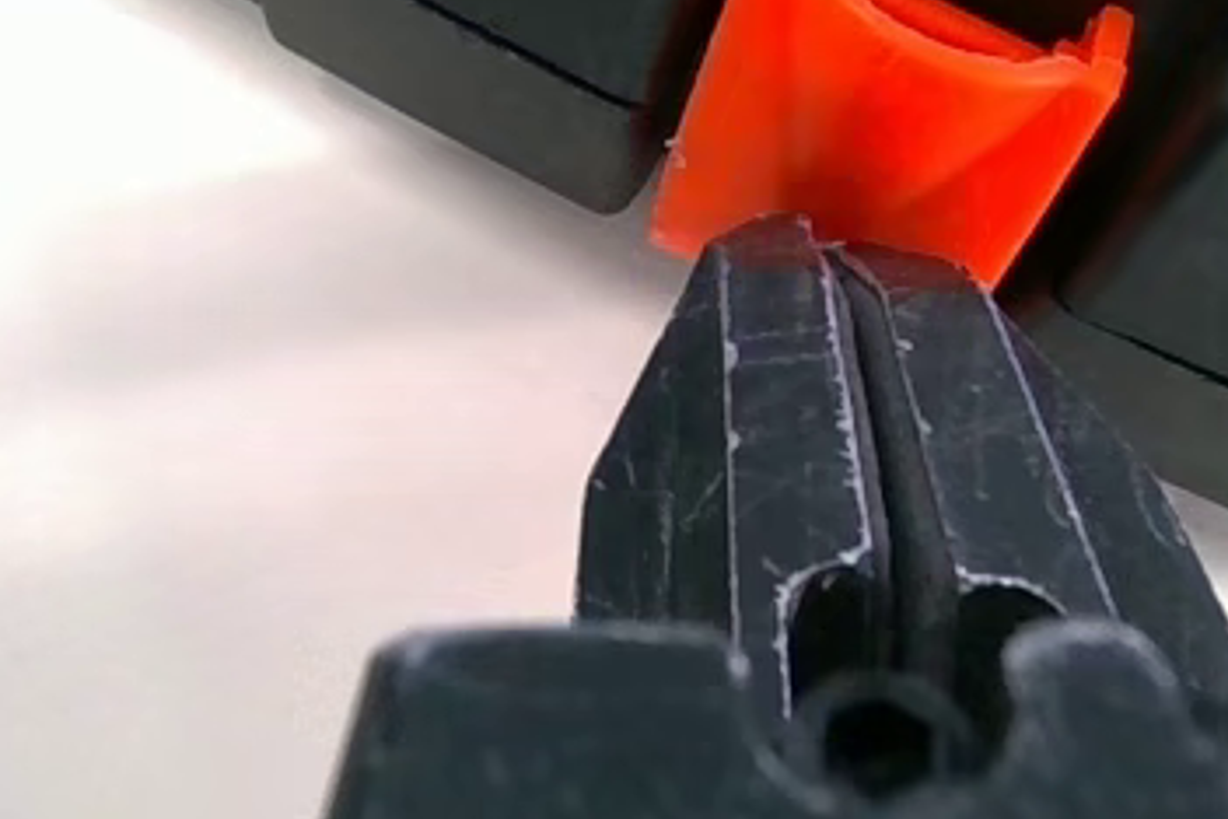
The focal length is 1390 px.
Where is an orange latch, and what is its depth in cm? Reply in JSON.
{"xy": [890, 103], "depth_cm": 9.1}
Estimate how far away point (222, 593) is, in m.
0.116
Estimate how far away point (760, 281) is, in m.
0.086
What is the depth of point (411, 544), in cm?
12.1
